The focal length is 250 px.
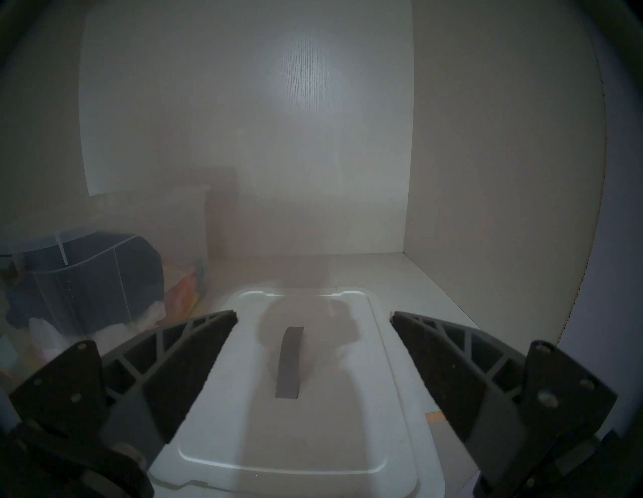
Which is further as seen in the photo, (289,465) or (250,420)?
(250,420)

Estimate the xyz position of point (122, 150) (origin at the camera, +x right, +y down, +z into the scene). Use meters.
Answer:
(-0.558, -0.274, 0.612)

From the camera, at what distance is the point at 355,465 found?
0.194 metres

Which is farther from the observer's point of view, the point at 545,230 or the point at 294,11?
the point at 294,11

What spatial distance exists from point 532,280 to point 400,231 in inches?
17.72

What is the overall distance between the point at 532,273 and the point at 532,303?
4.1 centimetres

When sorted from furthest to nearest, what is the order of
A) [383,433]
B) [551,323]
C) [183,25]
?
[183,25]
[551,323]
[383,433]

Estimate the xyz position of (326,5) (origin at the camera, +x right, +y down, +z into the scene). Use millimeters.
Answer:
(21, -601, 511)

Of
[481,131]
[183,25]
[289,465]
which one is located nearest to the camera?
[289,465]

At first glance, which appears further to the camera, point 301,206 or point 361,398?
point 301,206

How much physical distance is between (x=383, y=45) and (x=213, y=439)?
0.825m

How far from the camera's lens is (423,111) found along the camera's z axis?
1.822 feet

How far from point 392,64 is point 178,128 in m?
0.584

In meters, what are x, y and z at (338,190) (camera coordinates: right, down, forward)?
(0.059, -0.154, 0.678)

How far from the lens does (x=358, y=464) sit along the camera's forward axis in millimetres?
195

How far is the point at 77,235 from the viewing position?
0.191 m

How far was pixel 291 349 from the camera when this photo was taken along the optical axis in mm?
327

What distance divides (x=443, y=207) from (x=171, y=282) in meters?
0.545

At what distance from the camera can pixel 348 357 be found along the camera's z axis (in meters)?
0.327

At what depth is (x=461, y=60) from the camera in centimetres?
37.8

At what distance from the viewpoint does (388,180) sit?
67.2 centimetres

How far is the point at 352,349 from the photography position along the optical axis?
0.343 metres

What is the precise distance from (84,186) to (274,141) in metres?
0.597
